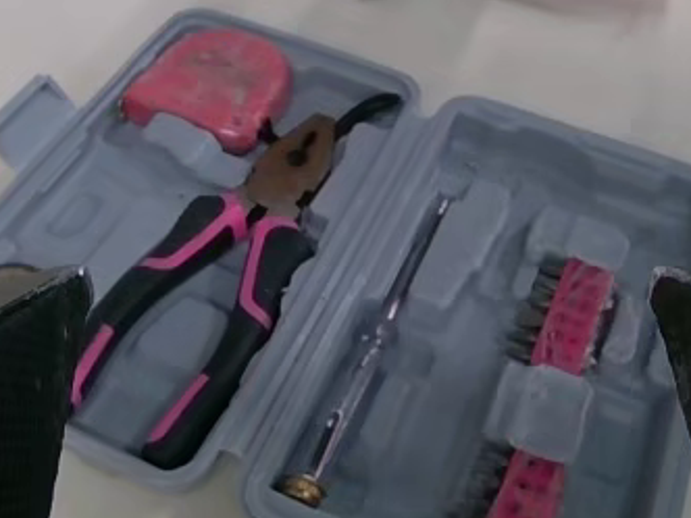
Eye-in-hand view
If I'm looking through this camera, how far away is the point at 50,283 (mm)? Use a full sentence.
Seen from the camera, the point at 50,283 lies at a depth of 86 mm.

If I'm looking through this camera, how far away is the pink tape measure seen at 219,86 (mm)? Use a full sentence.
Seen from the camera, the pink tape measure seen at 219,86 lies at a depth of 338 mm.

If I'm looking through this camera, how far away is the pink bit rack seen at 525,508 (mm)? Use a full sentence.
Seen from the camera, the pink bit rack seen at 525,508 lies at a depth of 242 mm.

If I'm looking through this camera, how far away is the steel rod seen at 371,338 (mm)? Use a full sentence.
Seen from the camera, the steel rod seen at 371,338 lies at a depth of 279 mm.

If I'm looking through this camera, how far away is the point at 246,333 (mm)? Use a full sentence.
Seen from the camera, the point at 246,333 lies at a depth of 272 mm.

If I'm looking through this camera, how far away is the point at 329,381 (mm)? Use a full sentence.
Seen from the camera, the point at 329,381 lies at a depth of 268 mm.

